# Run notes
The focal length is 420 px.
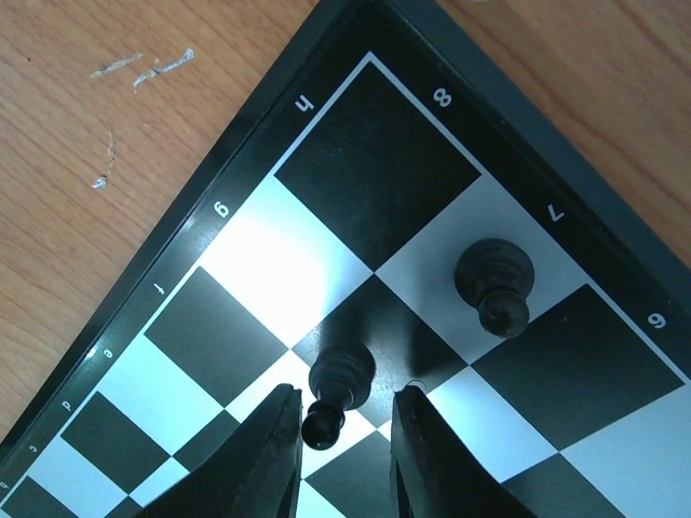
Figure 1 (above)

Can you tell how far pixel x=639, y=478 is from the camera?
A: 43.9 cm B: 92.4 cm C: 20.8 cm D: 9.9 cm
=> D
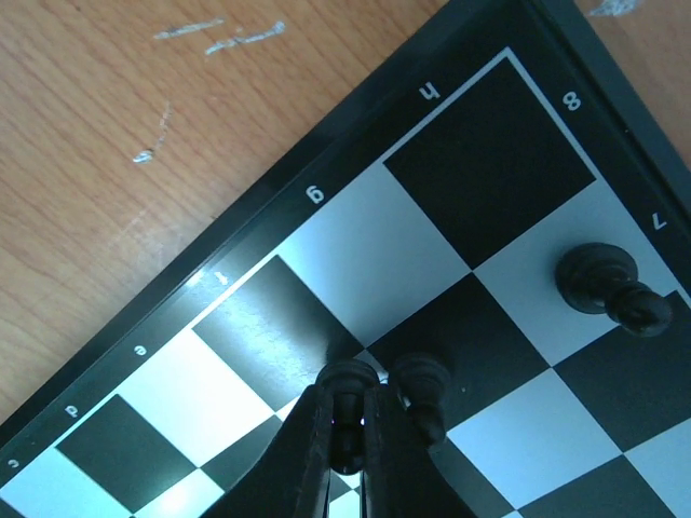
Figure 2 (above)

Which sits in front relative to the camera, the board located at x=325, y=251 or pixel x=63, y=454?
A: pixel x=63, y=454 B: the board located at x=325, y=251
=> B
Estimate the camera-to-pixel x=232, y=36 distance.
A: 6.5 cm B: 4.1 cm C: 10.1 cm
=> C
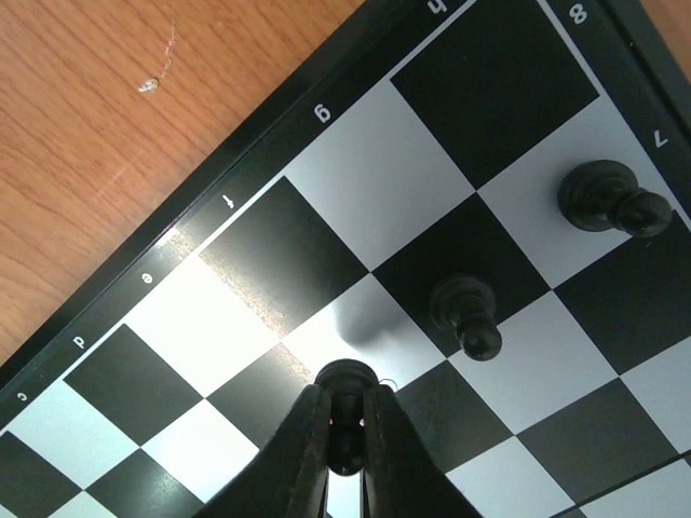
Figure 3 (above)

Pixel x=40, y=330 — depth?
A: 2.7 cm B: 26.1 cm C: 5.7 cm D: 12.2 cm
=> D
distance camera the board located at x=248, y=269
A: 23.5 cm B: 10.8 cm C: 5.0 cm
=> B
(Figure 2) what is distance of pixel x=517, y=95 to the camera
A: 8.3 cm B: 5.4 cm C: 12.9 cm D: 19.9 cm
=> A
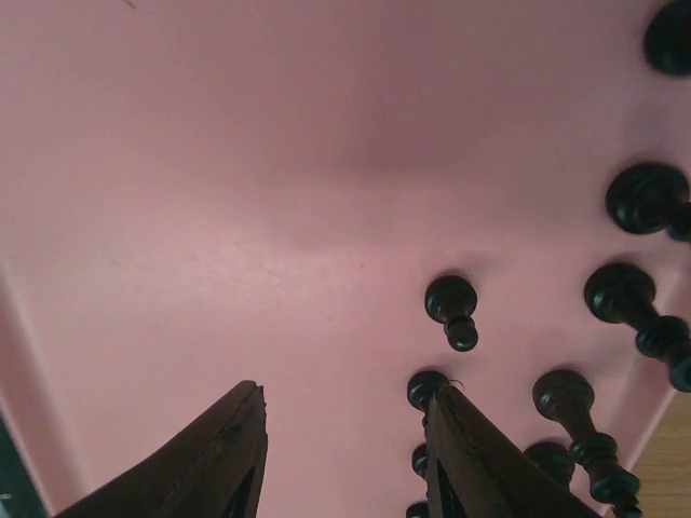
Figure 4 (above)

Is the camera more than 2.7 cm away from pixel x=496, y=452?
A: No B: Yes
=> B
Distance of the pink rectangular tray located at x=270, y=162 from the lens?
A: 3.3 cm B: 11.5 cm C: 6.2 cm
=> B
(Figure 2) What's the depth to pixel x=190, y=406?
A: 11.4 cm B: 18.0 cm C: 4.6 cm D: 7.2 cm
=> A
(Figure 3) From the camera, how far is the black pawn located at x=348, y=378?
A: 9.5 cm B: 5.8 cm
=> A
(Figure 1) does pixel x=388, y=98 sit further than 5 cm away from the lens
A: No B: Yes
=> B
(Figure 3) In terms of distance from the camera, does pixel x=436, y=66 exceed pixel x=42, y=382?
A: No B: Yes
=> A
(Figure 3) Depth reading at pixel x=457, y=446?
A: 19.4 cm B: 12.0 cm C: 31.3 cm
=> B
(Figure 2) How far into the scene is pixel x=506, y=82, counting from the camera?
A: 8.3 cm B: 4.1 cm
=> A
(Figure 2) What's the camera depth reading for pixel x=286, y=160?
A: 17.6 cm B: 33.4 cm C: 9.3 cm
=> C
